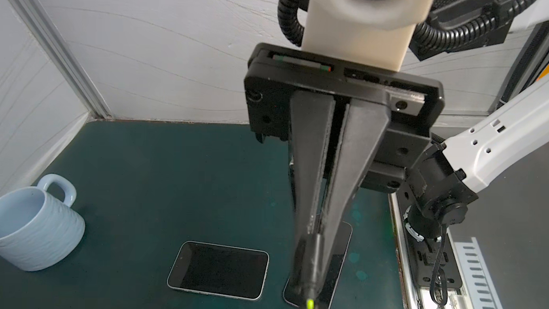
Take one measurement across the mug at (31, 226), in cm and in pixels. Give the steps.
Physical size ≈ 12.4 cm
Edges: (14, 190), (49, 265)
Size in pixels = √((49 - 14)² + (265 - 190)²) = 83 px
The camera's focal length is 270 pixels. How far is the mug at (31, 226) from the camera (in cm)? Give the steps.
Depth = focal length · physical size / size in pixels = 270 · 12.4 / 83 = 40.3 cm
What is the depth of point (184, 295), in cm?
39.9
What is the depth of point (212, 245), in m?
0.443
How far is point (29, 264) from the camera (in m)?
0.408
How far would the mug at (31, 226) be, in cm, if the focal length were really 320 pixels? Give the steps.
Depth = focal length · physical size / size in pixels = 320 · 12.4 / 83 = 47.8 cm
